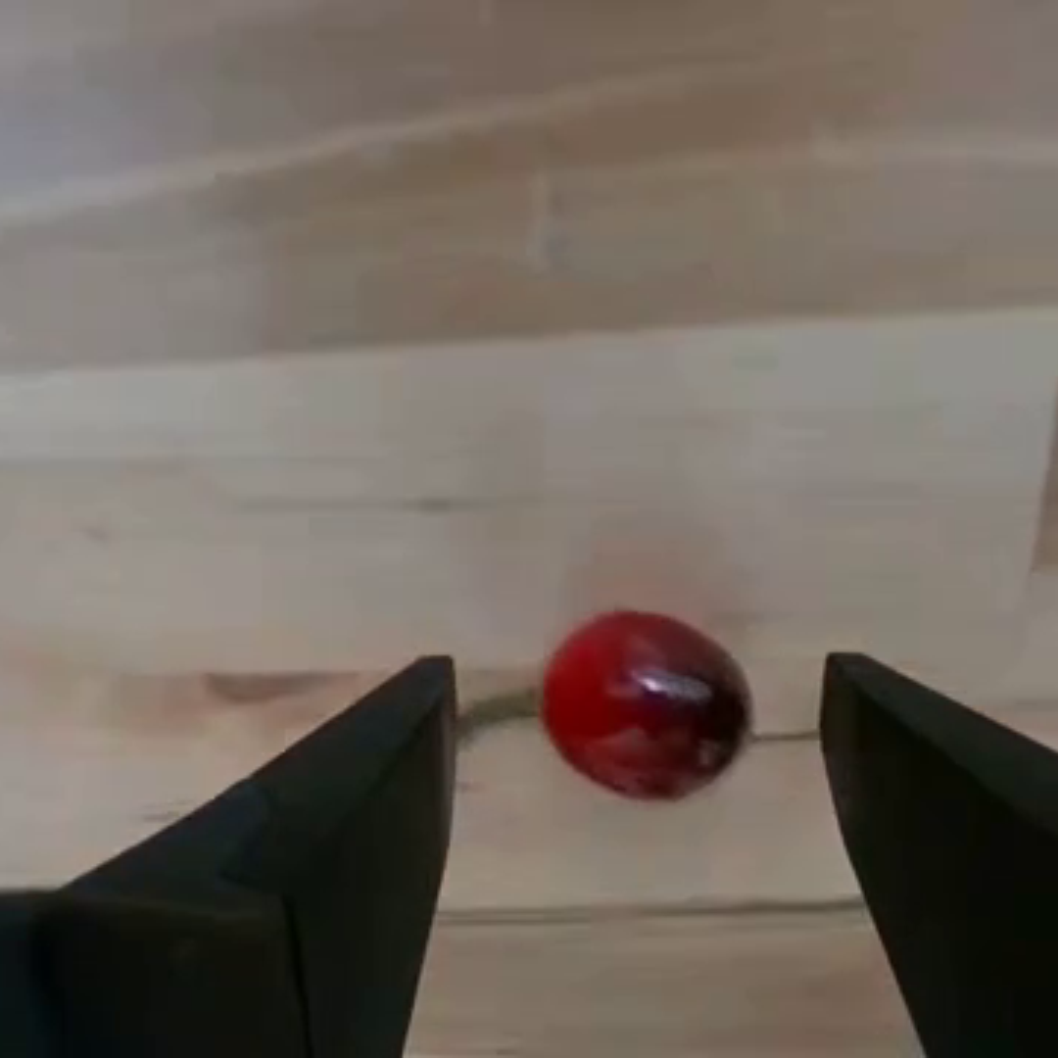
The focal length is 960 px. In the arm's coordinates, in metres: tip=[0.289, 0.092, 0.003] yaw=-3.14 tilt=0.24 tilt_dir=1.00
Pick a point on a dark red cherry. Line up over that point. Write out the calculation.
Dark red cherry: pixel (648, 700)
Where the gripper would land: (653, 693)
Error right in the picture ≈ -0.001 m
Error up in the picture ≈ 0.002 m
Picture right, in the arm's axes = (cos(yaw), sin(yaw)) = (cos(-3.14), sin(-3.14)) = (-1.000, -0.002)
Picture up, in the arm's axes = (-sin(yaw), cos(yaw)) = (0.002, -1.000)
Move = error right · picture right + error up · picture up = -0.001 · (-1.000, -0.002) + 0.002 · (0.002, -1.000) = (0.001, -0.002) m
Goal = tip + move = (0.289, 0.092) + (0.001, -0.002) = (0.290, 0.090) m
Length of the move = √(0.001² + (-0.002)²) = 0.002 m
Lined up to begin with (within 0.02 m)? 0.002 < 0.02, so yes
